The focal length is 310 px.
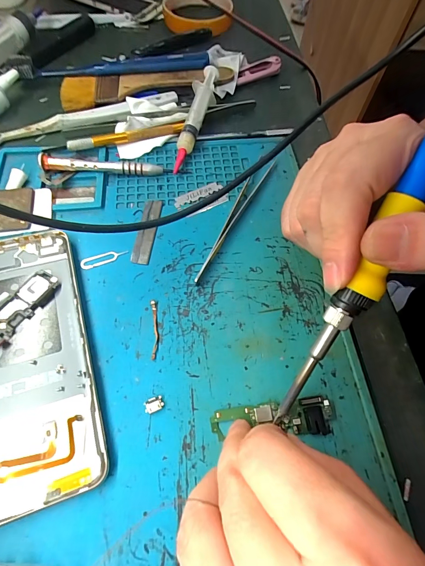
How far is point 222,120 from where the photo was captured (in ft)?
0.950

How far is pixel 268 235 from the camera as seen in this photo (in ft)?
0.753

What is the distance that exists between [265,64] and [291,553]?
1.237 feet

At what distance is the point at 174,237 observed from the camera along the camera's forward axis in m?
0.227

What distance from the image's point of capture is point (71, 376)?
0.180m

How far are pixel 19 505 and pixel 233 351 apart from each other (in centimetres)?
13.1

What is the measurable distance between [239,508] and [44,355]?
139mm

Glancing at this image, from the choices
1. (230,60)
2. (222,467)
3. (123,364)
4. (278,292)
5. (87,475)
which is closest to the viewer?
(222,467)

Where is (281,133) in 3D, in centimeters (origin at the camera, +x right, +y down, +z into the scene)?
(6.1, -13.4, 28.0)

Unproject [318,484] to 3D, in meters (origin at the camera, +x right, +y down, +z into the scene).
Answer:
(0.030, 0.058, 0.090)

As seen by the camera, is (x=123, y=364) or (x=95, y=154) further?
(x=95, y=154)

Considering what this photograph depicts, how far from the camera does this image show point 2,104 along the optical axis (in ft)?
0.907

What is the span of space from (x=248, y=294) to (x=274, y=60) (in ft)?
0.847

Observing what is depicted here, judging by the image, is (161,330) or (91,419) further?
(161,330)

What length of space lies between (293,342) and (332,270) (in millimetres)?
70

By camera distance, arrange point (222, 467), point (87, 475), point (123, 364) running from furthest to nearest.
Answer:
point (123, 364) → point (87, 475) → point (222, 467)

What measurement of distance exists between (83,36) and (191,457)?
436 mm

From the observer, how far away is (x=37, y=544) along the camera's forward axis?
0.481ft

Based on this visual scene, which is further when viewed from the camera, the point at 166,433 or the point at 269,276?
the point at 269,276

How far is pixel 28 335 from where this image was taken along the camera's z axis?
0.619ft

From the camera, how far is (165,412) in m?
0.175

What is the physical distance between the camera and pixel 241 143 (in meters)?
0.273

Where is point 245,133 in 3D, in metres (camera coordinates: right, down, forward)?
(0.029, -0.132, 0.277)
